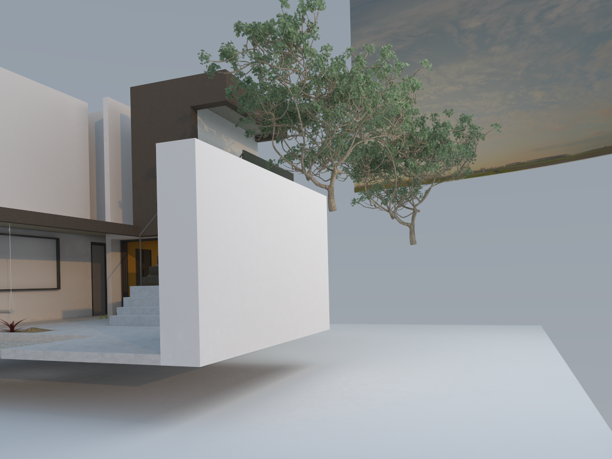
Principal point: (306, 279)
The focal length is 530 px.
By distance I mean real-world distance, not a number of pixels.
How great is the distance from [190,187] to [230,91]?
6850mm

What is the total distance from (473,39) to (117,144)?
14.8m

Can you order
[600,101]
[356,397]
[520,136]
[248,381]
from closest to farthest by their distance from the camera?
[356,397], [248,381], [600,101], [520,136]

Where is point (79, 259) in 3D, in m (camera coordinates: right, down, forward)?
(-5.99, -0.52, 13.96)

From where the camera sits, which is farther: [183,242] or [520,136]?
[520,136]

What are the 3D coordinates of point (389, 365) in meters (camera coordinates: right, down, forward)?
(1.45, 1.50, 9.20)

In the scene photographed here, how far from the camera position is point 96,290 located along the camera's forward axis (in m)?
14.6

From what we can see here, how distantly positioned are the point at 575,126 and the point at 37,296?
17.8m

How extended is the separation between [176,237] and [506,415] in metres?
4.01

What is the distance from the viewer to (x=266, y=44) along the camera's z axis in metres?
8.99

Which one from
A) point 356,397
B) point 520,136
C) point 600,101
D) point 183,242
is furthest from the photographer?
point 520,136

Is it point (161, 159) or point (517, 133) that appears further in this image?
point (517, 133)

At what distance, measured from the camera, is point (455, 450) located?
4559 millimetres

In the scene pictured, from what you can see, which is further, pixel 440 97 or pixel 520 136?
pixel 440 97

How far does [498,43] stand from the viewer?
20336mm

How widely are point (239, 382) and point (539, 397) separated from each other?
13.6 ft

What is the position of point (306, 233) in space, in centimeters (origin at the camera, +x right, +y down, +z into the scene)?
(0, -72, 838)

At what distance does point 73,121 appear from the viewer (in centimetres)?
1388

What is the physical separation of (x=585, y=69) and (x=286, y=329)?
1649 centimetres

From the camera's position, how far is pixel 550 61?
19.0 m

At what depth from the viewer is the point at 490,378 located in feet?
25.7

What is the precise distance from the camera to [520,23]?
1975 centimetres

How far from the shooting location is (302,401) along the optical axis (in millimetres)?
6592
